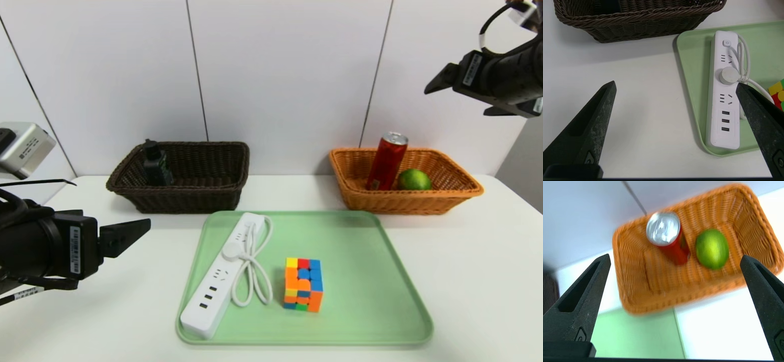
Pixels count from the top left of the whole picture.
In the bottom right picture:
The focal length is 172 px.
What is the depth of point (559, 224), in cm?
34.3
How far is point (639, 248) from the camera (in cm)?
42.6
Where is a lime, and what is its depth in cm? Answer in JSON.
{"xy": [711, 249], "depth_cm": 32.2}
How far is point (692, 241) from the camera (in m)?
0.406
